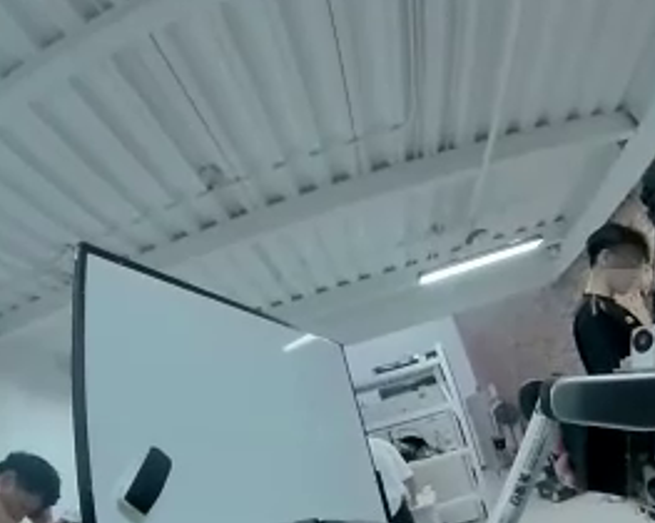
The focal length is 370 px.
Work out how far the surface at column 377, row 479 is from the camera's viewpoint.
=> about 5 ft
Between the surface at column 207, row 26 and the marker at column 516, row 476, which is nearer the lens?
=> the marker at column 516, row 476
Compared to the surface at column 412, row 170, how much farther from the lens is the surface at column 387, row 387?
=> about 4 ft
